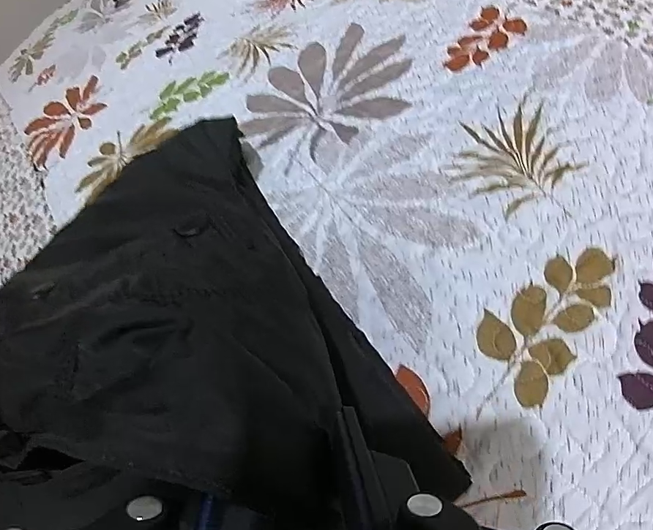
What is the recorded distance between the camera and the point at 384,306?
0.852 ft

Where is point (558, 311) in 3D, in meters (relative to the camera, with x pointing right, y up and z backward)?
(0.126, -0.022, -0.219)

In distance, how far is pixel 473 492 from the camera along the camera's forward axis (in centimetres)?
19.4

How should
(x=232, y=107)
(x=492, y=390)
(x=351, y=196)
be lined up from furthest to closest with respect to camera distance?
(x=232, y=107) → (x=351, y=196) → (x=492, y=390)

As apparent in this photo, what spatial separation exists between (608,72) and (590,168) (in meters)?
0.108

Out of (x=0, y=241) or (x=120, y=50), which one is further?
(x=120, y=50)

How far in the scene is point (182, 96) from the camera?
45.4 centimetres

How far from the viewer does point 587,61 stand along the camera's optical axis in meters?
0.291

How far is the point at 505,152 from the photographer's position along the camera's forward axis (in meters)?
0.280

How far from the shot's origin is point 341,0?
0.455 meters

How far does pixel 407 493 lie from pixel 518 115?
28.7cm

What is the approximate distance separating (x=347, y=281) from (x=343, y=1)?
359 millimetres

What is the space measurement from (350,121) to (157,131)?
0.215 meters

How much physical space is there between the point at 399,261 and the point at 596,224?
0.126 meters

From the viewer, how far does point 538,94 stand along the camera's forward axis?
11.63 inches

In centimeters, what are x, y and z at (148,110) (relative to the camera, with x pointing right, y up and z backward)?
(-19.9, 18.2, -46.5)

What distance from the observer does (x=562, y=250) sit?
23.4cm

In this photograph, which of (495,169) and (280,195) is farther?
(280,195)

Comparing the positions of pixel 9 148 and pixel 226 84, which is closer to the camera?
pixel 226 84

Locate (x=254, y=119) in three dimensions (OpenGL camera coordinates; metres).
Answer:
(-0.065, 0.137, -0.400)

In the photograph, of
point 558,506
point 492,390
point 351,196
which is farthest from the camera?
point 351,196

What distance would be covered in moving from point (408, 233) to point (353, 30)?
265 millimetres

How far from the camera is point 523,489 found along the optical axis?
0.185m
